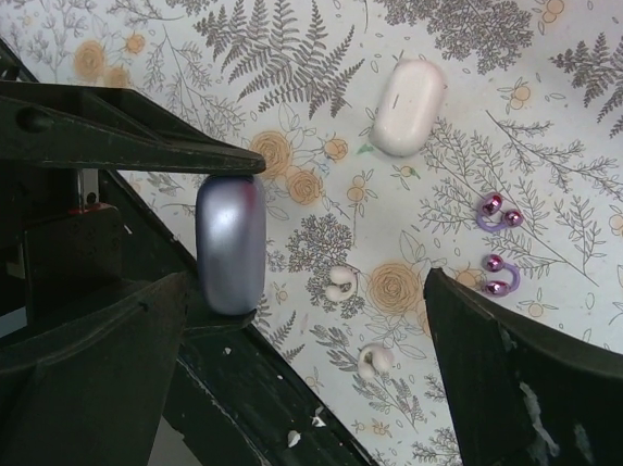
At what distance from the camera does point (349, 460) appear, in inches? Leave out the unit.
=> 13.6
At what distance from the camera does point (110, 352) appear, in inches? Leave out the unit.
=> 3.6
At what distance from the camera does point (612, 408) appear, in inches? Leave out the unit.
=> 2.3
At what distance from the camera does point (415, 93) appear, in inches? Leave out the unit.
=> 11.4
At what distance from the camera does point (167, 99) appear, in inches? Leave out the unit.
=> 15.1
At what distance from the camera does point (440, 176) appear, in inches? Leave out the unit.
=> 12.2
